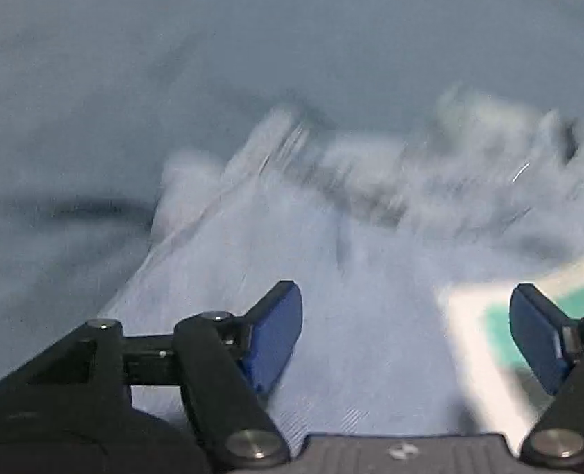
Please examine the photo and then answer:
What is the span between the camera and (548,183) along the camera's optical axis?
33.9 centimetres

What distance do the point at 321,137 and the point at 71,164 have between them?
169 millimetres

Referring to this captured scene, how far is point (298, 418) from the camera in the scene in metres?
0.199

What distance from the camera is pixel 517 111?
0.415 m

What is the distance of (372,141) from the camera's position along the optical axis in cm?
35.4

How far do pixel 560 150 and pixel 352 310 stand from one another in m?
0.248

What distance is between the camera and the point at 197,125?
1.167 feet

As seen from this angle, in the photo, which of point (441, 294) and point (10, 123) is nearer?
point (441, 294)

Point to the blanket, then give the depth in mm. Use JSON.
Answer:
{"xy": [10, 95], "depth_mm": 351}

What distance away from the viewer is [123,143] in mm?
329

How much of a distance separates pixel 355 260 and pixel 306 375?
79mm

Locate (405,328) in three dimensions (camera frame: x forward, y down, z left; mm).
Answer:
(241, 44, -53)

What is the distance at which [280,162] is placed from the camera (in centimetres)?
31.6

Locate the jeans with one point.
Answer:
(322, 234)

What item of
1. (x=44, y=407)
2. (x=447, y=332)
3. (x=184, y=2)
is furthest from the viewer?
(x=184, y=2)

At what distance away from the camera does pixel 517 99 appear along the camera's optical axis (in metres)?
0.432

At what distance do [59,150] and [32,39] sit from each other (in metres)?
0.199

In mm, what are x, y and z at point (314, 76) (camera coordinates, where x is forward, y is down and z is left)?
(427, -136, -17)

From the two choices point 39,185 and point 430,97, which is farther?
point 430,97
